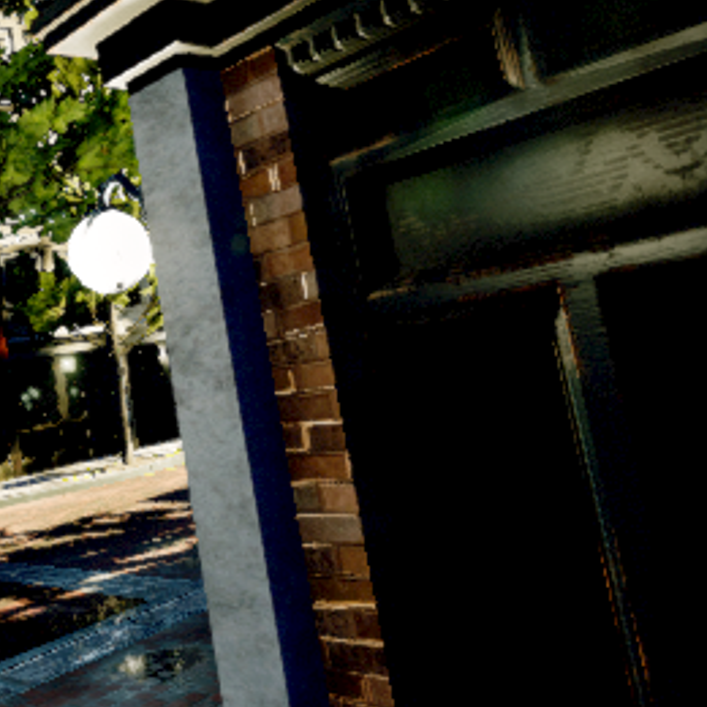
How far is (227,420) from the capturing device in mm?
2664

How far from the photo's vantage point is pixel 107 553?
12.1m

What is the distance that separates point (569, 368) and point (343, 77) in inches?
42.6

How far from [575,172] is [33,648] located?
23.3ft

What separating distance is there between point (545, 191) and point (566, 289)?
0.89 ft

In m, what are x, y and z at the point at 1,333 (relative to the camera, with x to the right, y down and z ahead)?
(-7.82, -0.53, 18.88)

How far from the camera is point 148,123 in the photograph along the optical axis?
8.98ft

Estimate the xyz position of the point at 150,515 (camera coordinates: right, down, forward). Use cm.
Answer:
(-334, 252, 1456)

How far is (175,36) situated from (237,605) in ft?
5.66

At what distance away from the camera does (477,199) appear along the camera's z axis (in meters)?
2.41

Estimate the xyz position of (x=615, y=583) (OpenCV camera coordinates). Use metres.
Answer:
(0.63, 0.53, 2.31)

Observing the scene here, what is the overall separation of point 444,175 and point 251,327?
75 centimetres

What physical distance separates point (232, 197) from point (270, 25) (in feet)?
1.79

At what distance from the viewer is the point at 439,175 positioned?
8.12ft

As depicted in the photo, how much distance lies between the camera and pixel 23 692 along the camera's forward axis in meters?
6.78

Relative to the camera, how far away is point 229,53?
8.75ft

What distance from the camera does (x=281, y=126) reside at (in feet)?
8.42

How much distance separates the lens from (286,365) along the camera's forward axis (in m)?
2.69
